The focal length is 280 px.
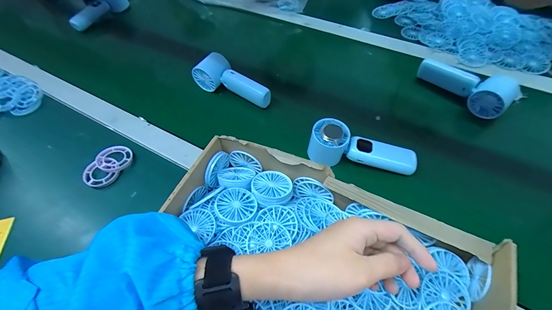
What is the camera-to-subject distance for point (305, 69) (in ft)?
3.94

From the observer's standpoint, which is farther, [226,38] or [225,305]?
[226,38]

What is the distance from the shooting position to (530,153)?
2.238 feet

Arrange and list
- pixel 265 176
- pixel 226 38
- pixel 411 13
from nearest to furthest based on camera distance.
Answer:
pixel 265 176 → pixel 411 13 → pixel 226 38

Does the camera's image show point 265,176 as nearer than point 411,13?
Yes

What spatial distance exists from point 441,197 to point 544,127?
0.961 feet

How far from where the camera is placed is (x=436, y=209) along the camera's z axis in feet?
2.76

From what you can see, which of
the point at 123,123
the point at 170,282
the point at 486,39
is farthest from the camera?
the point at 486,39

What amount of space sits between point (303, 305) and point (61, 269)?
213 mm

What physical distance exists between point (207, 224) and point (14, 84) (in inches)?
19.04

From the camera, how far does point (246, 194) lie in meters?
0.36

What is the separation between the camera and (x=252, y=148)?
0.36 meters

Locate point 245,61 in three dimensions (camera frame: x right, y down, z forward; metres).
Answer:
(-0.111, -0.348, 1.039)

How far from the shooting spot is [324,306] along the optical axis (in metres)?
0.28

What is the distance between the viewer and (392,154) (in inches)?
16.18

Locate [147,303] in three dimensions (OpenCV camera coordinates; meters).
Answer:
(-0.089, 0.102, 0.194)

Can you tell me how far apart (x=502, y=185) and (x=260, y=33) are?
0.86 metres

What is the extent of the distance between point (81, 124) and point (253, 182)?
298 millimetres

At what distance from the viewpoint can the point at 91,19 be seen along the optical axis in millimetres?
711

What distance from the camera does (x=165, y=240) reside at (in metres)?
0.23

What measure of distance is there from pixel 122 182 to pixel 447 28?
70.5 centimetres

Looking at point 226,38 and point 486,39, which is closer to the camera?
point 486,39

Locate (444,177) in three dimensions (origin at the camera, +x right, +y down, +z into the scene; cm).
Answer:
(49.3, 6.6, 82.1)
